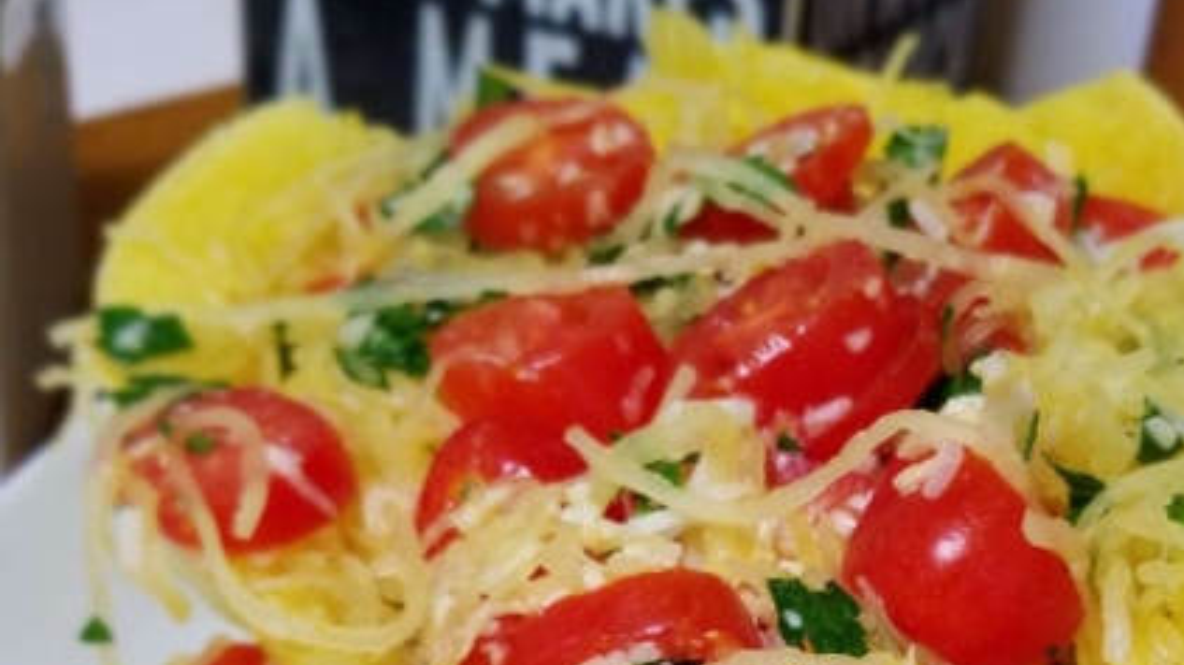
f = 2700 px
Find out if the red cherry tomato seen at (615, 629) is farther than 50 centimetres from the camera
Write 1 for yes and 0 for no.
0
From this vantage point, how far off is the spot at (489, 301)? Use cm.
Close to 30.5 centimetres.
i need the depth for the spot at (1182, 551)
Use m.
About 0.268 metres.
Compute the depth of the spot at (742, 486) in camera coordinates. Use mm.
276 millimetres.
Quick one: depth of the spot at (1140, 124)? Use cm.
It's about 35.4 centimetres away.
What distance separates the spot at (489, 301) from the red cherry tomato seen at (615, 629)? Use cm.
It's about 5.8 centimetres.
